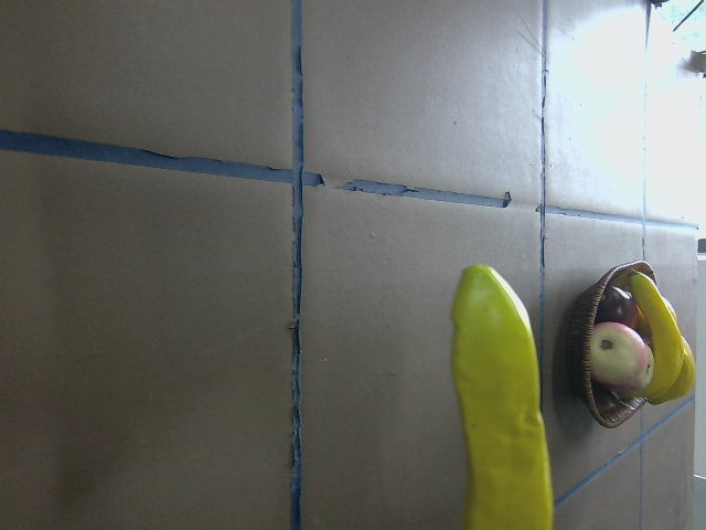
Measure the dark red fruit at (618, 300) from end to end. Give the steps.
Real span ≈ 4.6 cm
Endpoints: (615, 321), (620, 288)
Span in the image = sqrt((620 - 615)^2 + (321 - 288)^2) = 33 px
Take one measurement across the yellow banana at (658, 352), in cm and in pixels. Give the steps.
Real span ≈ 15.4 cm
Endpoints: (655, 284), (660, 393)
Span in the image = sqrt((660 - 655)^2 + (393 - 284)^2) = 109 px
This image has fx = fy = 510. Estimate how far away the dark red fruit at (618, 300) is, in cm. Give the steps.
Depth = focal length * real span / span in the image = 510 * 4.6 / 33 = 71.1 cm
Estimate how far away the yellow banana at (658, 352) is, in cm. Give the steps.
Depth = focal length * real span / span in the image = 510 * 15.4 / 109 = 72.1 cm
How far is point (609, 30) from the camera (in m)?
0.81
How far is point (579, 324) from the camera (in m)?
0.68
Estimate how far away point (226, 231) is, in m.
0.34
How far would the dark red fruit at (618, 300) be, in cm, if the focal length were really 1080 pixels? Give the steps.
Depth = focal length * real span / span in the image = 1080 * 4.6 / 33 = 150.5 cm
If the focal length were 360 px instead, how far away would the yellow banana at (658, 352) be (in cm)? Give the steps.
Depth = focal length * real span / span in the image = 360 * 15.4 / 109 = 50.9 cm
